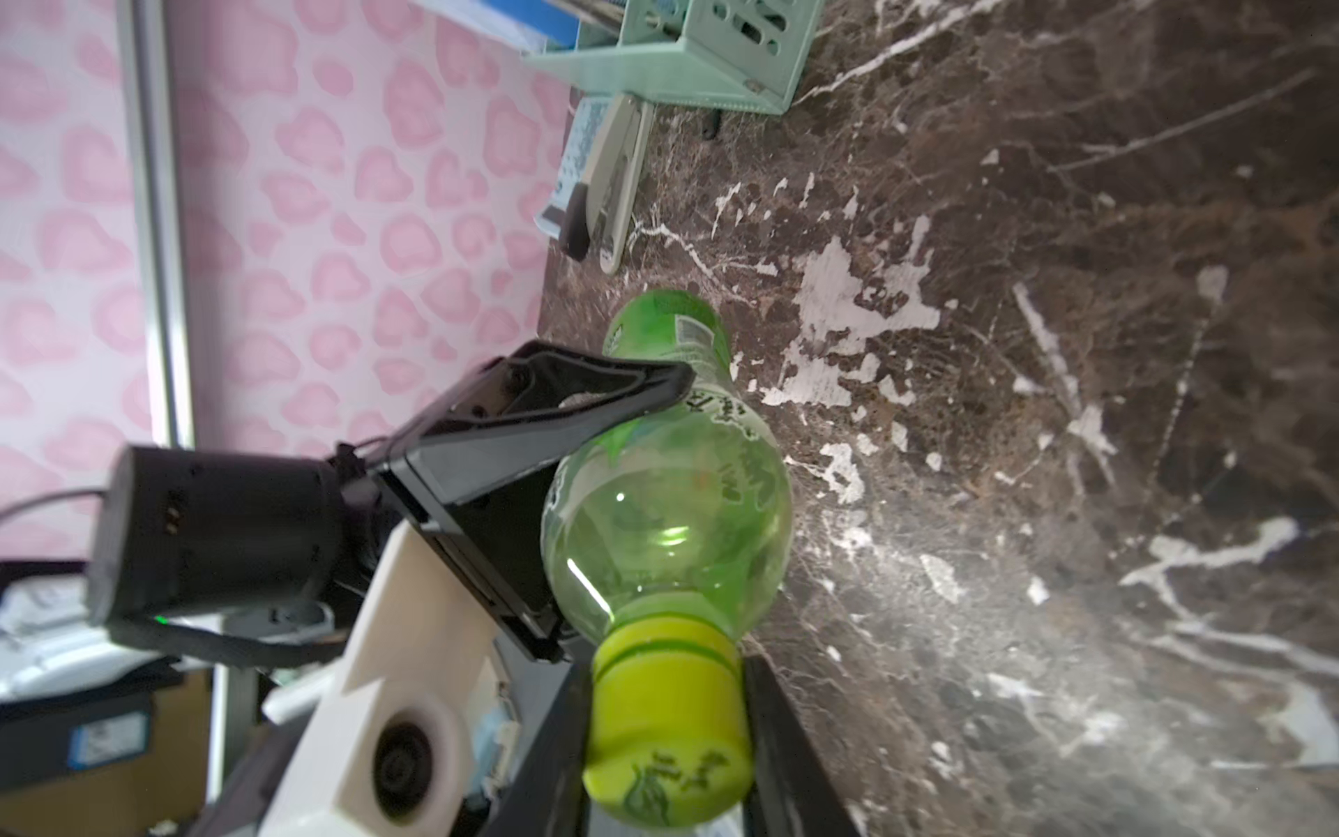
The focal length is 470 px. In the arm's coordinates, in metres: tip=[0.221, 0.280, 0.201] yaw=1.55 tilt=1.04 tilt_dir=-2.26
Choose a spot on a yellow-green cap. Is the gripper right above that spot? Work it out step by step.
Yellow-green cap: at (667, 774)
Where the gripper would land: (1014, 573)
Gap right in the image ≈ 0.017 m, after correcting for the viewing angle (in raw pixels, the point is left of the landing spot)
Gap up in the image ≈ -0.004 m
Image right, in the arm's axes = (cos(yaw), sin(yaw)) = (cos(1.55), sin(1.55)) = (0.021, 1.000)
Image up, in the arm's axes = (-sin(yaw), cos(yaw)) = (-1.000, 0.021)
Move = gap right · image right + gap up · image up = 0.017 · (0.021, 1.000) + (-0.004) · (-1.000, 0.021) = (0.004, 0.017) m
Goal = tip + move = (0.221, 0.280) + (0.004, 0.017) = (0.225, 0.297) m
Length of the move = √(0.004² + 0.017²) = 0.017 m
Lined up (within 0.02 m)? 0.017 < 0.02, so yes
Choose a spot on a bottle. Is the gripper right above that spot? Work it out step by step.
Bottle: at (667, 507)
Where the gripper would land: (1014, 573)
Gap right in the image ≈ -0.008 m
Gap up in the image ≈ 0.033 m
Image right, in the arm's axes = (cos(yaw), sin(yaw)) = (cos(1.55), sin(1.55)) = (0.021, 1.000)
Image up, in the arm's axes = (-sin(yaw), cos(yaw)) = (-1.000, 0.021)
Move = gap right · image right + gap up · image up = -0.008 · (0.021, 1.000) + 0.033 · (-1.000, 0.021) = (-0.033, -0.007) m
Goal = tip + move = (0.221, 0.280) + (-0.033, -0.007) = (0.188, 0.273) m
Length of the move = √((-0.033)² + (-0.007)²) = 0.034 m
Lined up (within 0.02 m)? 0.034 ≥ 0.02, so no
